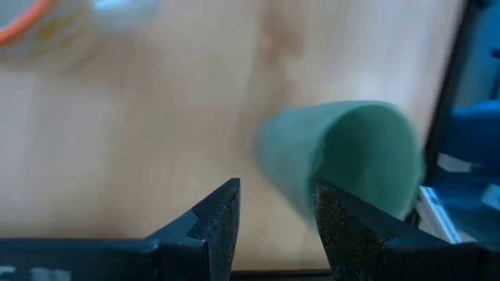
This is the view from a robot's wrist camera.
If I wanted my jaws lined up with the handle, how far would I slide sideways (centimetres)? left 9.9
If I wanted my jaws lined up with the yellow-patterned mug, how far would I slide sideways (centimetres)? left 13.8
What advance is still needed to bring the fingertips level with the yellow-patterned mug (centimetres)? Just the number. 7.6
Vertically, in the tool's frame, how far is it from the tool tip's line to the yellow-patterned mug (centimetres)? up 7.0
How far forward along the tool axis does the handle sit relative to the gripper's fingertips (centimetres)? Just the number. 9.4
